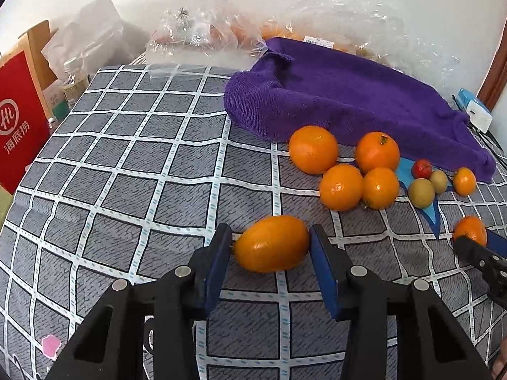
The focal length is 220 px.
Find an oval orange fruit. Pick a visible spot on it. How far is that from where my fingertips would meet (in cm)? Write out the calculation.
Where the fingertips would meet: pixel (269, 231), depth ~ 13.1 cm
Oval orange fruit: pixel (271, 243), depth ~ 10.1 cm
Ahead = object depth - fingertip depth = 10.1 - 13.1 = -3.0 cm
Right of the fingertips ~ 0.1 cm
Down from the fingertips ~ -0.2 cm
Total distance = sqrt(ahead**2 + right**2 + down**2) = sqrt((-3.0)**2 + 0.1**2 + (-0.2)**2) = 3.0 cm
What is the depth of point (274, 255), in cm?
10.1
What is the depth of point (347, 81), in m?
0.303
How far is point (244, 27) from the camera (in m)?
0.293
